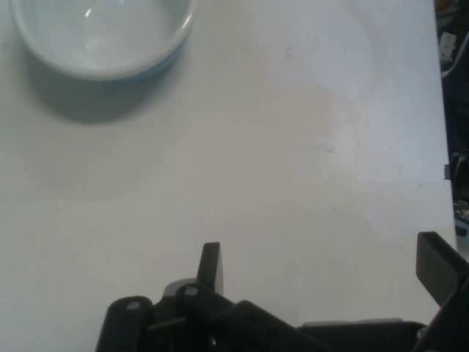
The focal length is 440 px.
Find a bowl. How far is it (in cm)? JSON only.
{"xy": [102, 33], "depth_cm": 38.3}
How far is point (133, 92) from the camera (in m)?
0.387
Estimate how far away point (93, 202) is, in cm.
37.5
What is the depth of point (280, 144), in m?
0.379
